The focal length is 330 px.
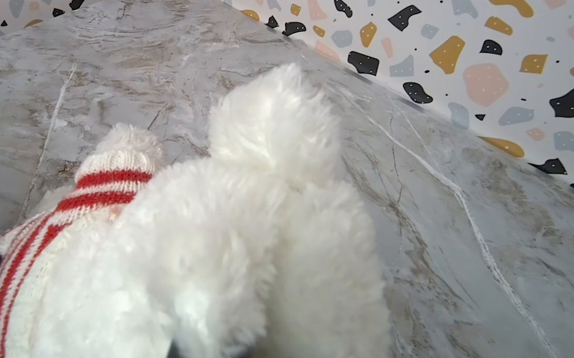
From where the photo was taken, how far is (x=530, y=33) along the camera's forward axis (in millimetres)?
502

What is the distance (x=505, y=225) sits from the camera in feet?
1.570

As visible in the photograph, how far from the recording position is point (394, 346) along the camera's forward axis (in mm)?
354

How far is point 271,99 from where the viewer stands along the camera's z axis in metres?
0.111

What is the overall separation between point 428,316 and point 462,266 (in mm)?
77

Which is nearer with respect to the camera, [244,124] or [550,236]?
[244,124]

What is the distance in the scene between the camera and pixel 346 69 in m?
0.630

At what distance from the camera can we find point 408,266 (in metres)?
0.408

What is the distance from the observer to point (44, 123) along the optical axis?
38.1 cm

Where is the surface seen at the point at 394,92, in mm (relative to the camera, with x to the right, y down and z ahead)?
(179, -145, 624)

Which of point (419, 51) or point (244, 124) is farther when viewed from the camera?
point (419, 51)

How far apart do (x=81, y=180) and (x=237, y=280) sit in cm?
13.4

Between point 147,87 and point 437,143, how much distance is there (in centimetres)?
43.8

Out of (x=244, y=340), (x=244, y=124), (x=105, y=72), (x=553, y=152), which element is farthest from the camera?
(x=553, y=152)

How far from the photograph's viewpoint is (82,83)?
1.442 feet

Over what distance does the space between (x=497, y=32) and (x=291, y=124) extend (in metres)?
0.525

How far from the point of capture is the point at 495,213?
1.597 feet

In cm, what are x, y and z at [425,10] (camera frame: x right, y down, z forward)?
(20.3, -24.3, 54.0)

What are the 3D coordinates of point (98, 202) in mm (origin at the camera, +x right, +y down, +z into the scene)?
(-94, 12, 151)

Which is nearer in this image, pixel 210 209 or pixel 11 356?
pixel 210 209

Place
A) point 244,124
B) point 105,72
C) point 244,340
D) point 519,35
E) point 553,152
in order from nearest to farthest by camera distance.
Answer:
1. point 244,340
2. point 244,124
3. point 105,72
4. point 519,35
5. point 553,152

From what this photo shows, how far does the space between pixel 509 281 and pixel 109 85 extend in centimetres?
54.3

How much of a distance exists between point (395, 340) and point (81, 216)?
12.13 inches
